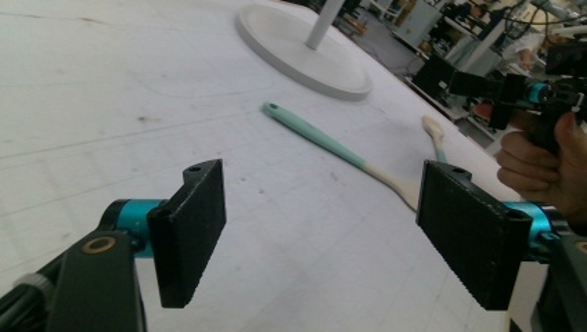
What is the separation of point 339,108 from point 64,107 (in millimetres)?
258

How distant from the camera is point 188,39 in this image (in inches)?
11.49

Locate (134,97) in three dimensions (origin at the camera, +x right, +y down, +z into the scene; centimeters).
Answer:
(-10.7, -4.6, 20.1)

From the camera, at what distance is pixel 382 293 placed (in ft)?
0.604

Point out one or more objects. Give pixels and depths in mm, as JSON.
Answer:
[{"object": "spatula", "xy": [326, 143], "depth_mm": 266}]

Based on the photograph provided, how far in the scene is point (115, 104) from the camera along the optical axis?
18.8 centimetres

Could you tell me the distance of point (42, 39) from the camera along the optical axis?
7.79 inches

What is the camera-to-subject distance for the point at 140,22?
0.890ft

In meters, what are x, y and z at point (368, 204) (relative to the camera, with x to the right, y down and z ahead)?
(0.061, 0.031, 0.243)

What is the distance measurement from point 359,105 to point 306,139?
0.145 metres

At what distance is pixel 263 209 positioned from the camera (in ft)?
0.611

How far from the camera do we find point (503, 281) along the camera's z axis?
0.069m

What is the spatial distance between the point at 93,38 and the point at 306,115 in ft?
0.607

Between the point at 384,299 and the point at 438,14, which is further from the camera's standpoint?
the point at 438,14

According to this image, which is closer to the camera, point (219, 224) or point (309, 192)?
point (219, 224)

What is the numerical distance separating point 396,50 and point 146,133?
13.052 feet

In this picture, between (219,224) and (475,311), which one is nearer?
(219,224)

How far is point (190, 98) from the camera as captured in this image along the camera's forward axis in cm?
22.8
